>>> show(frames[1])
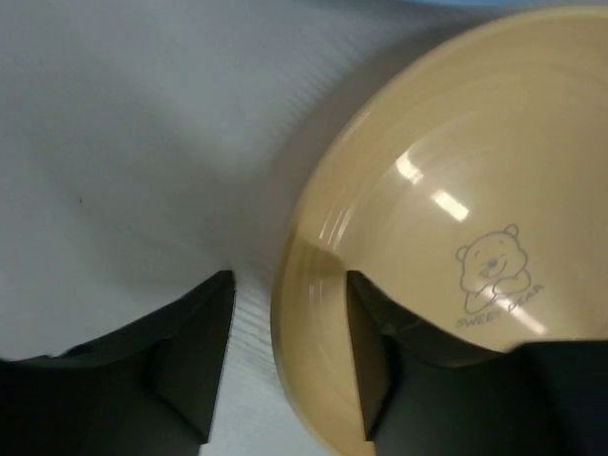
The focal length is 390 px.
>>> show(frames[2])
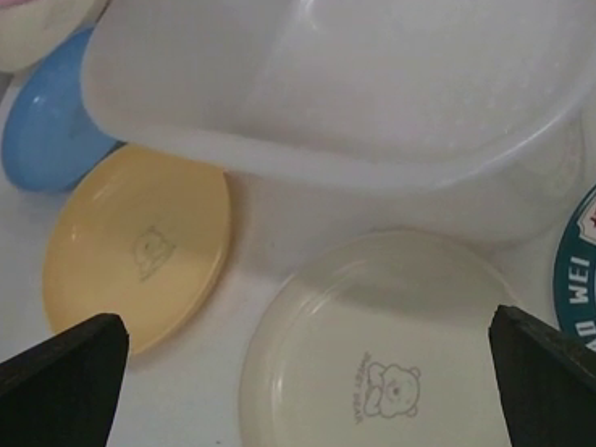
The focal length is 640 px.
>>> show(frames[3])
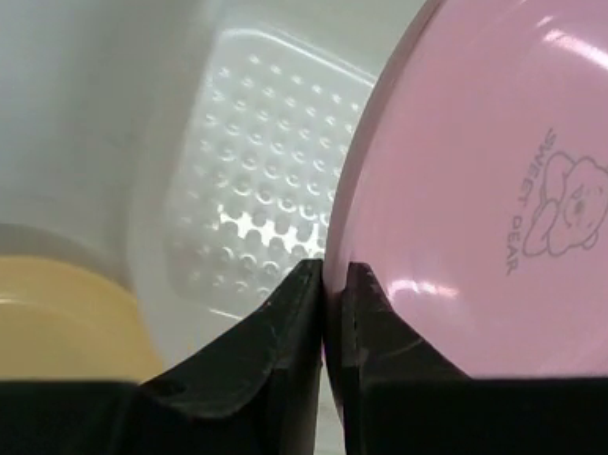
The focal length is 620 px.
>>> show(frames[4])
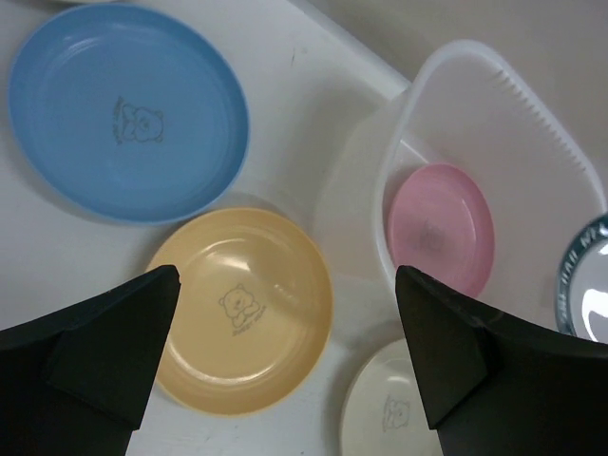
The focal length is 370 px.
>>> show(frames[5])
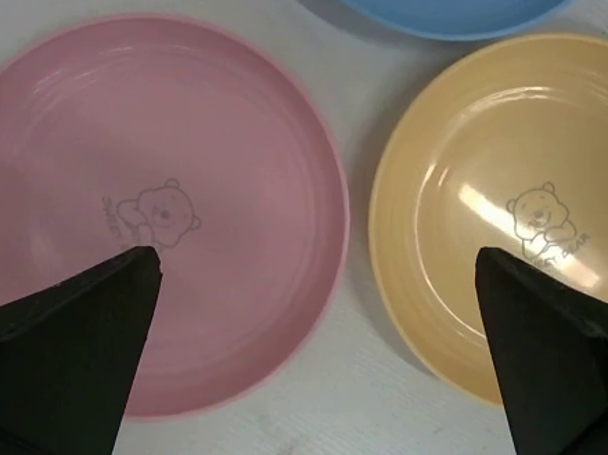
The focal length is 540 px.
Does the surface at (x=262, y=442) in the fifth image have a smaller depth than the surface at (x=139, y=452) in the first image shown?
no
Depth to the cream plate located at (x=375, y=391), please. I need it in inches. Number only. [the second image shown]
15.6
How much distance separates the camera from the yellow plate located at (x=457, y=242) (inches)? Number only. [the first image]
6.3
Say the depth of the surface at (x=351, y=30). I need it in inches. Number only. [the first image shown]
5.1
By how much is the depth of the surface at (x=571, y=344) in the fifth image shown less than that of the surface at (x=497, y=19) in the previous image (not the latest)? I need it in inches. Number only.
12.6
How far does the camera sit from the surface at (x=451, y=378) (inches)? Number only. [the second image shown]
14.8
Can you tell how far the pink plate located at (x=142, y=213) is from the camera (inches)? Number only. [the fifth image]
11.4
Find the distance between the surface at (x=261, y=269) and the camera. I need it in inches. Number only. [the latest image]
11.5
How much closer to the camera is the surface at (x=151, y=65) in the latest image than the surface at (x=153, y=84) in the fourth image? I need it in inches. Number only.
2.6
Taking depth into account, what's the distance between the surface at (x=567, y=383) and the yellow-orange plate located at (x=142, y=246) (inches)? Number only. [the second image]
19.1
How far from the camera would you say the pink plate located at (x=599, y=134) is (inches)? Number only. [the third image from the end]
7.3
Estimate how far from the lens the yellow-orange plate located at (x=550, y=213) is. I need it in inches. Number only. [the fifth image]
11.4
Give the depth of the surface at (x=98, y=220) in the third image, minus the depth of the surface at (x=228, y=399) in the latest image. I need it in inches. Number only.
4.0
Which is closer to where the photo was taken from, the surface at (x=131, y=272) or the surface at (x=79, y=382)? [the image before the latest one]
surface at (x=79, y=382)
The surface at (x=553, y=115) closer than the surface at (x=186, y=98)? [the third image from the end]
yes
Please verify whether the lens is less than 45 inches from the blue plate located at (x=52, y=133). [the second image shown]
yes
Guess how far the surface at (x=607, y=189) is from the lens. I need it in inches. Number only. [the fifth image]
11.4
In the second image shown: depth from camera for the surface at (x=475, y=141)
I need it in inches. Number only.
17.0
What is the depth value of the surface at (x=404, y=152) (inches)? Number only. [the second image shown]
18.0
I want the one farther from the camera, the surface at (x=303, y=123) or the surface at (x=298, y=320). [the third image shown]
surface at (x=303, y=123)
